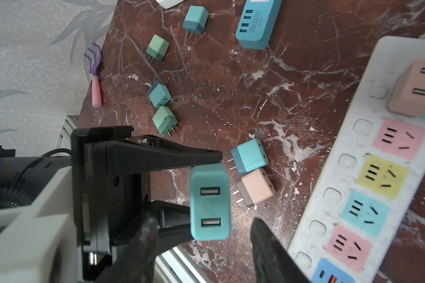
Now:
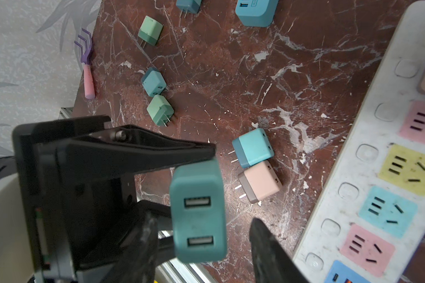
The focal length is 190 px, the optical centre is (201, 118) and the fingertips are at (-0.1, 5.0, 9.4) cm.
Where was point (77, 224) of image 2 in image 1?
[113, 209]
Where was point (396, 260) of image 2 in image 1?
[373, 256]
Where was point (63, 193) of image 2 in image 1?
[106, 182]
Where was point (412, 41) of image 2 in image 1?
[381, 68]
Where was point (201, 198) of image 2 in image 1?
[212, 188]
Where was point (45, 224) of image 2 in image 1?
[89, 207]
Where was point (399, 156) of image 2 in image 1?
[374, 165]
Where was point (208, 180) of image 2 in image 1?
[218, 175]
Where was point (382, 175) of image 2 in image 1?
[360, 180]
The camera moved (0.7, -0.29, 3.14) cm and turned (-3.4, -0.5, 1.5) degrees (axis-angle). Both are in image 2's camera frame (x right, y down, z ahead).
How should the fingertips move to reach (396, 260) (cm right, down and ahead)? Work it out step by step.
Same point in image 1: (373, 256)
Lens distortion: small
With the camera's turn undone = (373, 256) rotated by (3.4, 0.5, -1.5) degrees = (373, 236)
Shift in y = 236 - 260 = -24 px
Pixels from centre = 236 - 118 = 118 px
Depth = (focal length · move down - pixels from centre · move ahead) / shift = (190 · (-0.29) - 118 · 3.14) / (-24) = (-55.1 - 370.52) / (-24) = -425.62 / (-24) = 17.7 cm
Right of the camera ≈ 18.4 cm
Down from the camera ≈ 12.4 cm
Offset = (right, down, depth) - fingertips = (18.4, 12.4, 17.7) - (-0.1, 5.0, 9.4) = (18.5, 7.4, 8.3) cm
Is that point where the fingertips would close? no
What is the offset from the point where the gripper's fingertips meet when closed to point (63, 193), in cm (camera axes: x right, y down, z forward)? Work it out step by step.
Same point in image 1: (106, 182)
Lens distortion: small
With the camera's turn undone = (106, 182) rotated by (3.4, 0.5, -1.5) degrees = (111, 172)
Shift in x = 111 - 63 = 48 px
Pixels from centre = 111 - 201 = -90 px
Depth = (focal length · move right - pixels from centre · move ahead) / shift = (190 · 0.7 - (-90) · 3.14) / 48 = (133 - (-282.6)) / 48 = 415.6 / 48 = 8.7 cm
Right of the camera ≈ -6.3 cm
Down from the camera ≈ 3.2 cm
Offset = (right, down, depth) - fingertips = (-6.3, 3.2, 8.7) - (-0.1, 5.0, 9.4) = (-6.2, -1.8, -0.7) cm
Is that point where the fingertips would close? no
